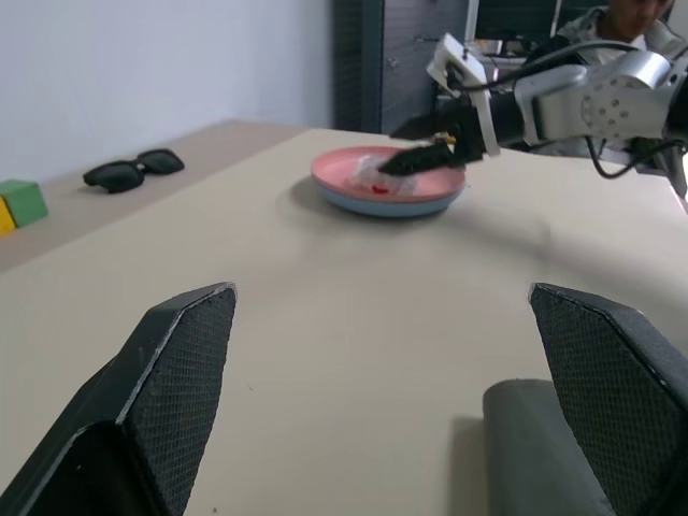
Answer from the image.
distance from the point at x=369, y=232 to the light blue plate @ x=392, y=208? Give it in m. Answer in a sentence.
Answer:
Measured point to point, the point at x=369, y=232 and the light blue plate @ x=392, y=208 are 0.036 m apart.
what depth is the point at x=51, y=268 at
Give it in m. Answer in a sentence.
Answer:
The camera sees the point at x=51, y=268 at a depth of 0.379 m.
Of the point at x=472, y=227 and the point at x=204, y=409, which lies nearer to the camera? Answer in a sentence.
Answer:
Between the point at x=204, y=409 and the point at x=472, y=227, the nearer to the camera turns out to be the point at x=204, y=409.
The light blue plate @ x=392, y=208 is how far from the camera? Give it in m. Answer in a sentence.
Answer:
From where the picture was taken, the light blue plate @ x=392, y=208 is about 0.437 m away.
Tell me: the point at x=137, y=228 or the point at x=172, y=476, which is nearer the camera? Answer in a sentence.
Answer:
Out of the point at x=137, y=228 and the point at x=172, y=476, closest to the camera is the point at x=172, y=476.
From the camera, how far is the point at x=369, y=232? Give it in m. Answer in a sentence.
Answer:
The picture puts the point at x=369, y=232 at a depth of 0.432 m.
